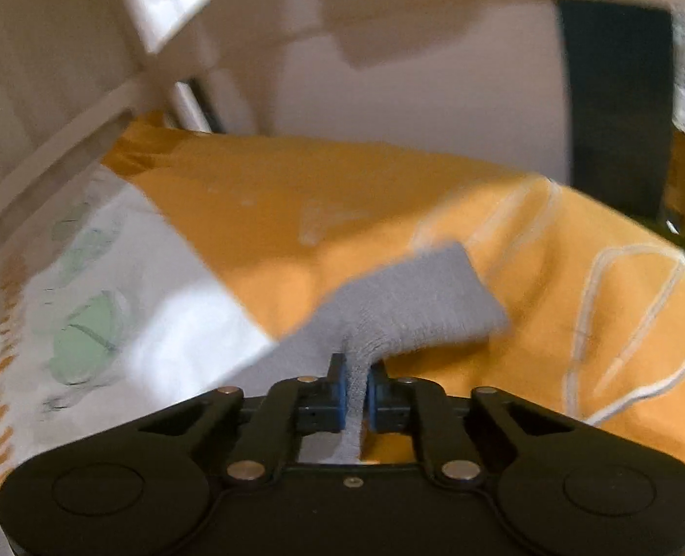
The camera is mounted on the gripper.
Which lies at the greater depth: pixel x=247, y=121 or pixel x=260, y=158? Pixel x=247, y=121
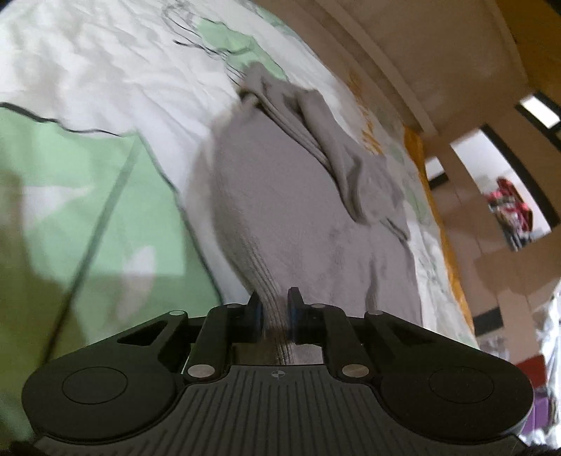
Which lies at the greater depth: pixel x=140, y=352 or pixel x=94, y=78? Pixel x=94, y=78
